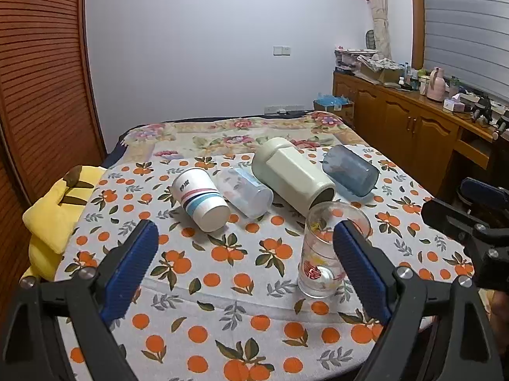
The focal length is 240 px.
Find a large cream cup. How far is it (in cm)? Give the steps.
Location: (289, 173)
Opposite edges: (277, 194), (307, 158)
Apparent span = √((307 − 277)² + (194 − 158)²) = 47 px
True span ≈ 7.5 cm
Depth = focal length × true span ÷ apparent span = 240 × 7.5 ÷ 47 = 38.3 cm
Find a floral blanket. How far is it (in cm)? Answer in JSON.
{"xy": [233, 132], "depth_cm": 139.7}
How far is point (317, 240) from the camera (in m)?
0.195
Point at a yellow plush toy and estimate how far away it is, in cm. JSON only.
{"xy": [53, 214], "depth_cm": 42.9}
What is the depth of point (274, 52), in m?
2.147
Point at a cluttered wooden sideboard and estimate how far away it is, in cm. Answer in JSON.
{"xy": [424, 128], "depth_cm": 126.0}
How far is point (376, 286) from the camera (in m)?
0.067
